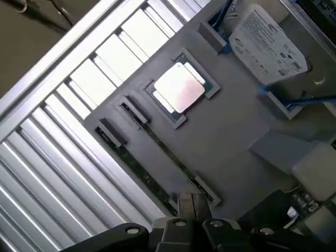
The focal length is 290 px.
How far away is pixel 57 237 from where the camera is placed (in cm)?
34.1

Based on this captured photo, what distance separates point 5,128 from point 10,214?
0.329 feet

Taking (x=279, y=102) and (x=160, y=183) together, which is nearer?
(x=279, y=102)

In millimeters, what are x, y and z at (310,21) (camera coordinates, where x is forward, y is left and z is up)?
(161, -80, 59)

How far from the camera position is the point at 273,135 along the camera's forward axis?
0.284 metres

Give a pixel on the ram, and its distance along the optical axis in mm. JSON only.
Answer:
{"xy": [159, 153], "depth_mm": 319}

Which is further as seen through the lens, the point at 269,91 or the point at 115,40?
the point at 115,40

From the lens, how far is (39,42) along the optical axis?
1203mm

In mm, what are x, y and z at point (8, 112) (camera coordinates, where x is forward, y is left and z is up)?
(339, 186, 16)

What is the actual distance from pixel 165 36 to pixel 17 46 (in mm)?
1117

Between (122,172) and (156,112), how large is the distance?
79 millimetres

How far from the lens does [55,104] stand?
331mm

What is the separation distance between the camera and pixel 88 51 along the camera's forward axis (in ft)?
1.065

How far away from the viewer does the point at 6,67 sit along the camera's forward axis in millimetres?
1217

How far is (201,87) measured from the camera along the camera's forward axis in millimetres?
299

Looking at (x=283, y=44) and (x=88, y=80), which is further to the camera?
(x=88, y=80)

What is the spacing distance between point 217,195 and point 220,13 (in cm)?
18.7

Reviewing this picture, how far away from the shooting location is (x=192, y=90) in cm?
30.0
